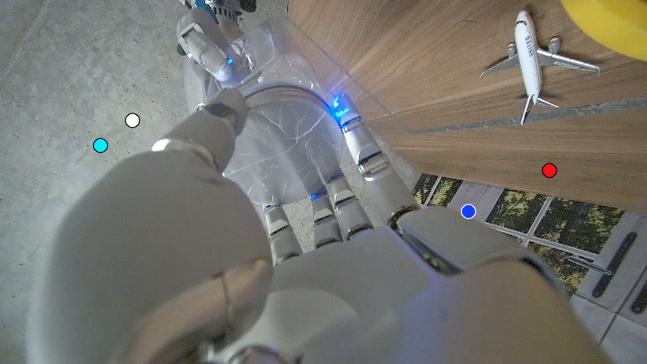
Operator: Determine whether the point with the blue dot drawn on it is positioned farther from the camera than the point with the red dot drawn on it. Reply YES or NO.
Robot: YES
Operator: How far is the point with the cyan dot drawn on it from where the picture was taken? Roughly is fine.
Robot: Relative to the camera, the point with the cyan dot drawn on it sits at a depth of 31 inches.
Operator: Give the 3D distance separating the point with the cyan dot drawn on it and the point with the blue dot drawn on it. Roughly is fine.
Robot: The distance separating the point with the cyan dot drawn on it and the point with the blue dot drawn on it is roughly 49 inches.
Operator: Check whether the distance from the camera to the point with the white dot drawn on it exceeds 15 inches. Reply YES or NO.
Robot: YES
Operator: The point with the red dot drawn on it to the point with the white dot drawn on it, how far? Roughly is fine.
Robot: Measured in 3D, the distance from the point with the red dot drawn on it to the point with the white dot drawn on it is 46 inches.
